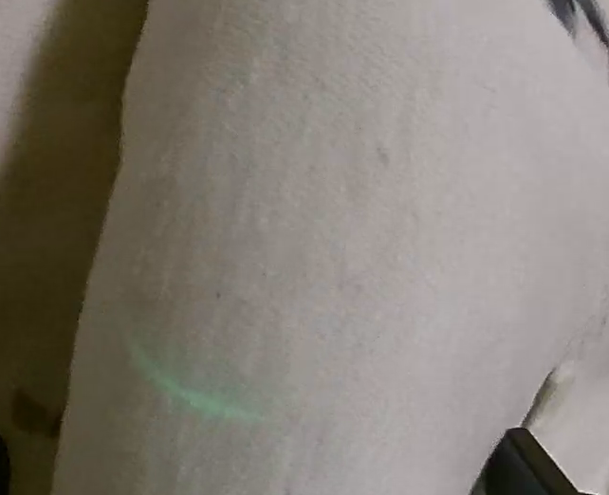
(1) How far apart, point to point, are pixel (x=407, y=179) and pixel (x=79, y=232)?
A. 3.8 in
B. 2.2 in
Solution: B
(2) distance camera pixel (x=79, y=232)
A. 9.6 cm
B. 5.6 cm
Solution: A
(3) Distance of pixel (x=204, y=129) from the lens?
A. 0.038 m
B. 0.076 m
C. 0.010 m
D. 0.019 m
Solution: B
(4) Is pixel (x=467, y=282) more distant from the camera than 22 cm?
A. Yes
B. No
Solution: B
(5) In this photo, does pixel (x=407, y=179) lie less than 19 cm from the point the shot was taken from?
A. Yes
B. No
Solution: A
